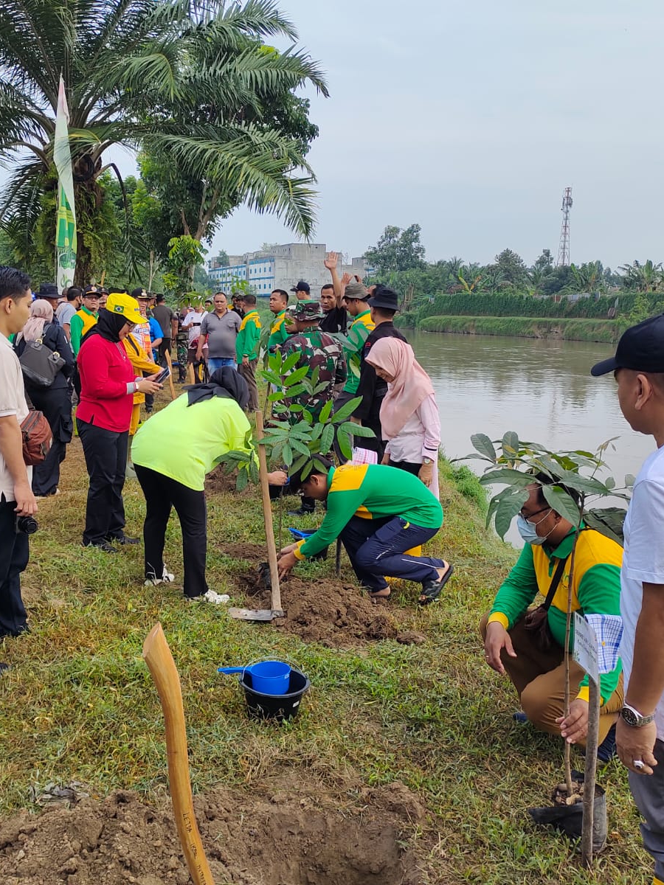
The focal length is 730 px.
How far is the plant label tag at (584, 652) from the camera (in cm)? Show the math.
Edges: (574, 612), (597, 683)
Actual size ≈ 22.8 cm
Apparent size = √((597 - 574)² + (683 - 612)²) = 75 px
Distance = focal length × actual size / apparent size = 730 × 22.8 / 75 = 221.9 cm
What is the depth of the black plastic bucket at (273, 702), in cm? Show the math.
Edges: (238, 682), (310, 682)
Actual size ≈ 31.4 cm
Apparent size = 310 - 238 = 72 px
Distance = focal length × actual size / apparent size = 730 × 31.4 / 72 = 318.4 cm
